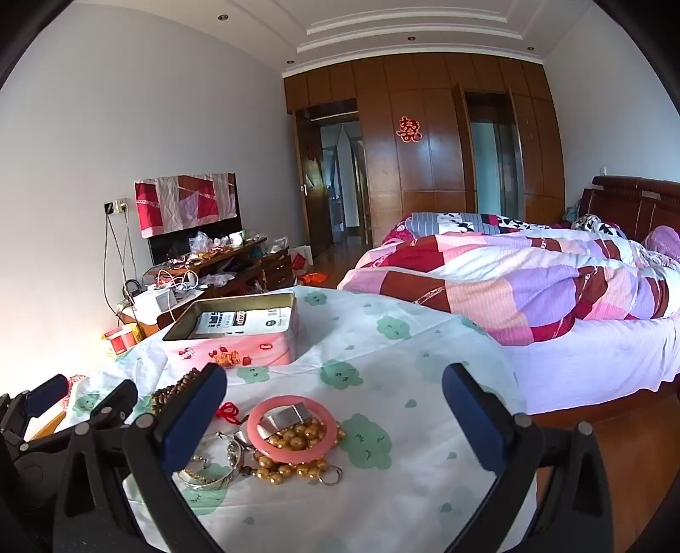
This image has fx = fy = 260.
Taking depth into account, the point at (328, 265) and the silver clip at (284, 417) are 9.7 feet apart.
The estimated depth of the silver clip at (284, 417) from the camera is 0.7 feet.
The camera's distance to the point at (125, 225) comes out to 3.9 feet.
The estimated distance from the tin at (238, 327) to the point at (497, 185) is 12.9 feet.
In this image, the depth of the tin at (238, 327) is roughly 1.4 feet.
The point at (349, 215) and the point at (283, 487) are 14.4 feet apart.
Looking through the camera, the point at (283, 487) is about 0.5 feet away.
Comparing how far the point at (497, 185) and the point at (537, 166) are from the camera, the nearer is the point at (537, 166).
